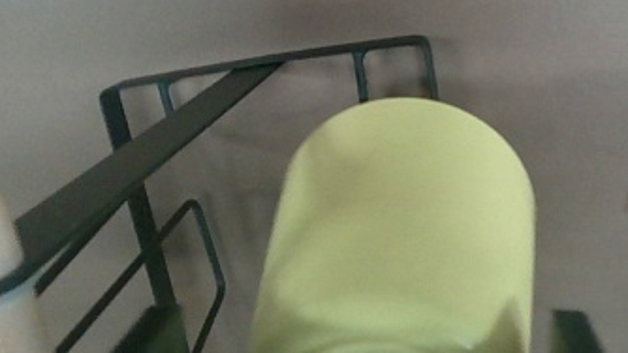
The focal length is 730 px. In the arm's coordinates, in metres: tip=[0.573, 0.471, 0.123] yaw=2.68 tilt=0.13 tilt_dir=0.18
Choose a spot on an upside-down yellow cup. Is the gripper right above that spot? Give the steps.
Upside-down yellow cup: pixel (393, 276)
Where the gripper would land: (372, 334)
Offset right in the image ≈ 0.008 m
Offset up in the image ≈ 0.023 m
Image right, in the arm's axes = (cos(yaw), sin(yaw)) = (cos(2.68), sin(2.68)) = (-0.895, 0.445)
Image up, in the arm's axes = (-sin(yaw), cos(yaw)) = (-0.445, -0.895)
Move = offset right * image right + offset up * image up = 0.008 * (-0.895, 0.445) + 0.023 * (-0.445, -0.895) = (-0.017, -0.017) m
Goal = tip + move = (0.573, 0.471) + (-0.017, -0.017) = (0.556, 0.454) m
Length of the move = sqrt((-0.017)^2 + (-0.017)^2) = 0.024 m
Lined up (within 0.02 m)? 0.024 >= 0.02, so no
